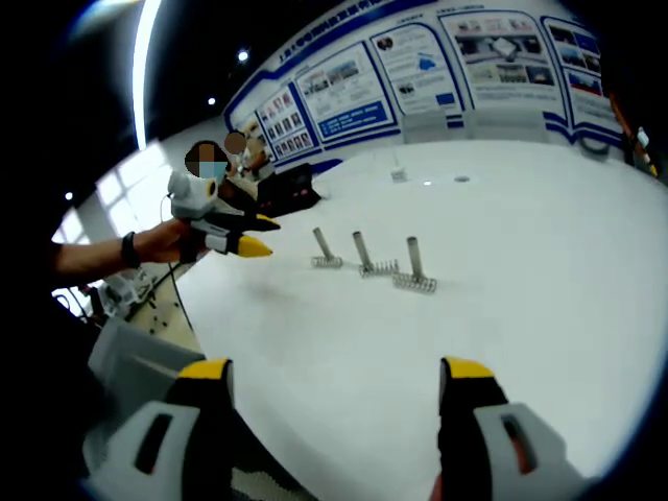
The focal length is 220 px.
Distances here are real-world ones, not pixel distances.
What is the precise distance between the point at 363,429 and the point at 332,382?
2.27 inches

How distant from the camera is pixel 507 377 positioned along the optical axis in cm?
11.8

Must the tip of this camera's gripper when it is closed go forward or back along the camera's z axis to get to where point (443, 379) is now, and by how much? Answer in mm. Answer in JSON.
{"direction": "back", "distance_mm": 33}

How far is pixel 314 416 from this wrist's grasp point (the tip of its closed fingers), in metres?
0.088

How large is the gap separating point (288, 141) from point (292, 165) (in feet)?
1.441

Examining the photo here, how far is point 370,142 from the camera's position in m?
2.297

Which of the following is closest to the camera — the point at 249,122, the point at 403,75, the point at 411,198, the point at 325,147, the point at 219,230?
the point at 219,230

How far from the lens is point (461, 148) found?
2.208 ft

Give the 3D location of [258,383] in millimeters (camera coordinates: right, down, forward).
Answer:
(-88, 138, 203)

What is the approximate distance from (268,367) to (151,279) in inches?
105.55

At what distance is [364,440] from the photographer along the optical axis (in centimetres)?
12.6

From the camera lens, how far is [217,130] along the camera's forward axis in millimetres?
3562

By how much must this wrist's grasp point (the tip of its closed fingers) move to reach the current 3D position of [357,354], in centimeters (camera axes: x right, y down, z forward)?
(1.5, 3.2, 7.5)

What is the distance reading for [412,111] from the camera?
1728 mm

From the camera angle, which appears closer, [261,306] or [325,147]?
[261,306]

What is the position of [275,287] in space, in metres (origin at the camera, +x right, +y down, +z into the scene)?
(-0.103, 0.048, 0.349)

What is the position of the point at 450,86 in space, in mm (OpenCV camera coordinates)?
(1011, -1547, 1309)

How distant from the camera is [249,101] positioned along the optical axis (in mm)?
2820

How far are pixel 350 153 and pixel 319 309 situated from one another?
2.711m

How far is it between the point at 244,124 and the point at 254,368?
439.9cm

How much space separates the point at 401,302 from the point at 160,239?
0.349 metres

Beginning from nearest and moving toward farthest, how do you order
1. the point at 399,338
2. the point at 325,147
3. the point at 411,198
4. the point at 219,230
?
the point at 399,338, the point at 219,230, the point at 411,198, the point at 325,147

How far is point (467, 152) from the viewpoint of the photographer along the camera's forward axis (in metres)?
0.613

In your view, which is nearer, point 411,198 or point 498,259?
point 498,259

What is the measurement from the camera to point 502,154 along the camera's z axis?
1.665ft

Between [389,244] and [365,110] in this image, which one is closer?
[389,244]

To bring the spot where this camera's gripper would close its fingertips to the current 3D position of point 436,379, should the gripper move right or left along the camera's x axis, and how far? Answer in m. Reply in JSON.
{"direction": "right", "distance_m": 0.078}
